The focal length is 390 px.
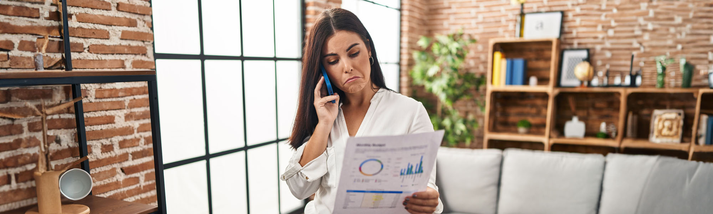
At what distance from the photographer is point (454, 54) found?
385 centimetres

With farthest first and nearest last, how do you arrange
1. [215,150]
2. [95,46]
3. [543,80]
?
[543,80], [215,150], [95,46]

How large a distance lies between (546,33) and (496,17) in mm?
531

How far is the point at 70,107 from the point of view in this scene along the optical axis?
4.74 feet

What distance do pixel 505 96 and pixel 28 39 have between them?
3.95 meters

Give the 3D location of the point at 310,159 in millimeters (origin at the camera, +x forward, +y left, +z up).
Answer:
(1207, 143, -162)

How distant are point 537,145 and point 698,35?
1634mm

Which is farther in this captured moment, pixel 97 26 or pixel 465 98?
pixel 465 98

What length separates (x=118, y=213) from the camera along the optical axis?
1253 mm

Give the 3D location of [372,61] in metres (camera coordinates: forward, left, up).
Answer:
(1.28, -0.05, 0.15)

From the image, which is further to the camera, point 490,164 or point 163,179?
point 490,164

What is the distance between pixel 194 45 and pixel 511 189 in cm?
208

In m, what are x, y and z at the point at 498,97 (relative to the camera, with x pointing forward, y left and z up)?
(4.21, -1.54, 0.10)

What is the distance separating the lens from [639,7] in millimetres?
3520

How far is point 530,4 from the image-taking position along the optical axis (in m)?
3.92

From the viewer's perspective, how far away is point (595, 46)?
3.71 metres

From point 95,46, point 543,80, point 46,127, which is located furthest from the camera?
point 543,80

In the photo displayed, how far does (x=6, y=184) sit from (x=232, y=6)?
143 centimetres

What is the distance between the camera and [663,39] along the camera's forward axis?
3.46m

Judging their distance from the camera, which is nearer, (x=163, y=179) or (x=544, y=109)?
(x=163, y=179)

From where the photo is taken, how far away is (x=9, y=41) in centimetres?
129

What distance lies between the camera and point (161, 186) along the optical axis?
1363 millimetres

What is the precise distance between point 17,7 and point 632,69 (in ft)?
14.2
